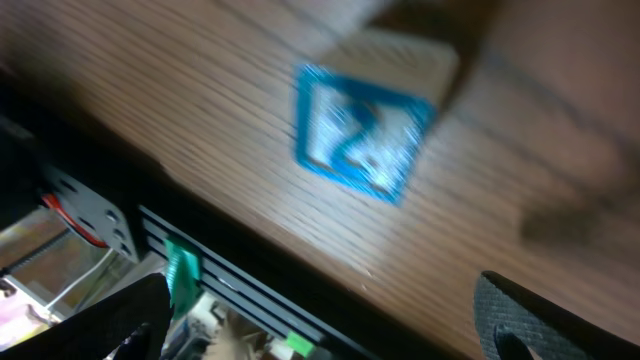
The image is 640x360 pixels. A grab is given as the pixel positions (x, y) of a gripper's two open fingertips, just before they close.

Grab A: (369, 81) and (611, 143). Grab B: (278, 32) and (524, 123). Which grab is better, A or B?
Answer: B

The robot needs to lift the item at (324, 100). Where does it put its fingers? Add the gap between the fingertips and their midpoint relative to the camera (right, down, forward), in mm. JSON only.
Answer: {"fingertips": [[284, 66], [509, 134]], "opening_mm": 64, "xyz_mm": [19, -22, 88]}

